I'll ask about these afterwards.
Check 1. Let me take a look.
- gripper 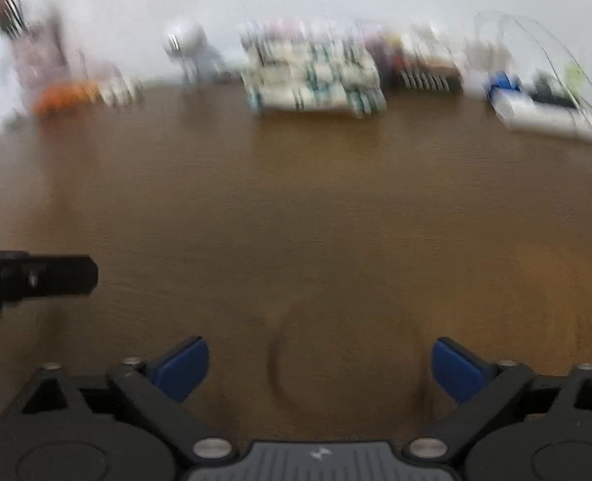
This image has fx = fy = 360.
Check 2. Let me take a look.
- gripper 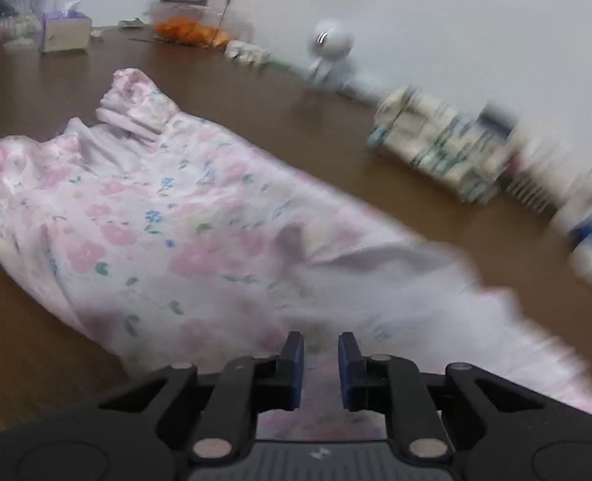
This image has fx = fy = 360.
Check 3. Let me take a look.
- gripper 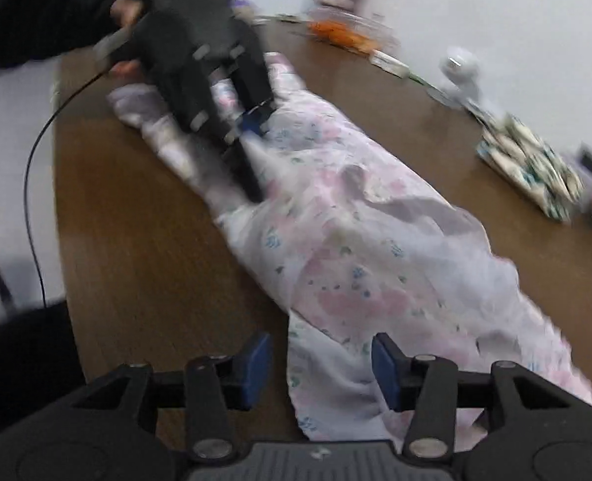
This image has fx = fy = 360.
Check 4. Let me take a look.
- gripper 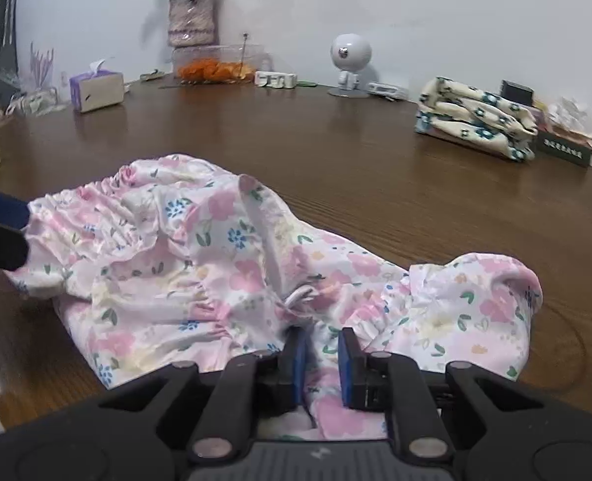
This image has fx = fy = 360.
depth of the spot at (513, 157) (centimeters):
41.8
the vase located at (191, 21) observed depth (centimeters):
83.3
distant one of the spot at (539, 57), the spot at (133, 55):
spot at (133, 55)
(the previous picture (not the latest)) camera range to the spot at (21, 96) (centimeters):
190.3
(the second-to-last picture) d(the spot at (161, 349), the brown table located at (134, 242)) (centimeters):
7.9
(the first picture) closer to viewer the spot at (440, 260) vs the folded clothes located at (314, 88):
spot at (440, 260)
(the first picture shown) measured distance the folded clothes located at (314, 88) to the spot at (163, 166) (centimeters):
19.8
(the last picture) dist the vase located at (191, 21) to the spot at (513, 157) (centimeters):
85.2
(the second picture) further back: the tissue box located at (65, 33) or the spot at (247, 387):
tissue box located at (65, 33)
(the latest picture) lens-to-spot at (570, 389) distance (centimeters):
14.1
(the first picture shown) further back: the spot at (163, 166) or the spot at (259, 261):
spot at (163, 166)
